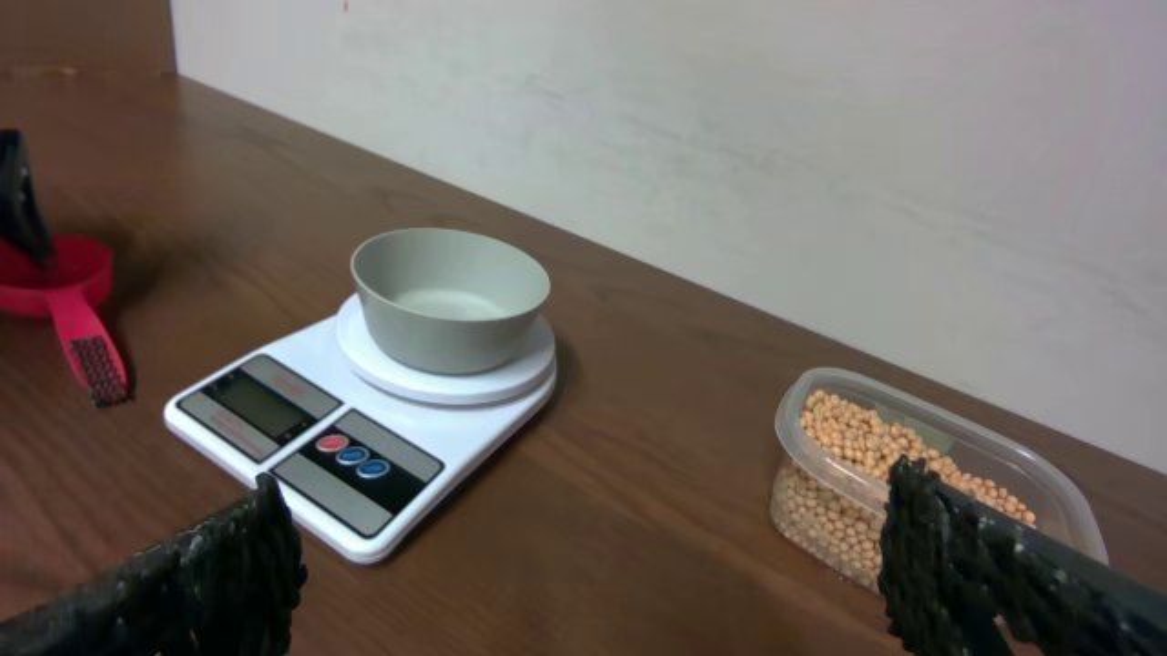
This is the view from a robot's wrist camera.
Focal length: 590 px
Measure the width of the bowl at pixel <451, 288> from the image. A rough figure will do.
Answer:
It measures about 11 centimetres.
